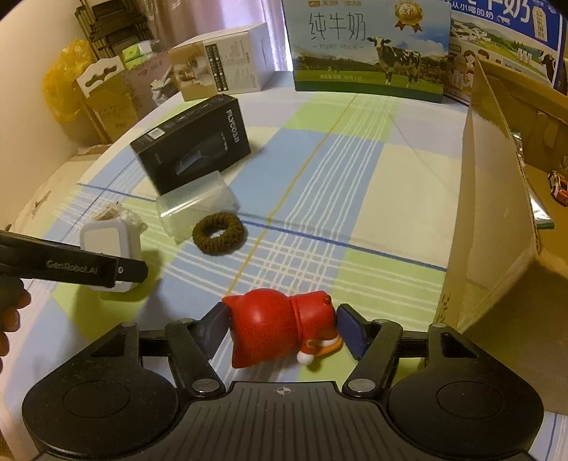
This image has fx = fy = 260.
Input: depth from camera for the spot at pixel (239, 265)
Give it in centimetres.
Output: Roughly 22.3 cm.
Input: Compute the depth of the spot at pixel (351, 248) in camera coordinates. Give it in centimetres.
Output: Roughly 21.7 cm.
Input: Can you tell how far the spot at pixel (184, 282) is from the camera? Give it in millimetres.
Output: Roughly 219 mm.
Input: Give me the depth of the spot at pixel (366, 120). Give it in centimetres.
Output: Roughly 34.2 cm.
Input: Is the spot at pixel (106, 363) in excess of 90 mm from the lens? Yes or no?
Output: No.
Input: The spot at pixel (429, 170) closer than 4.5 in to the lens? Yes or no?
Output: No.
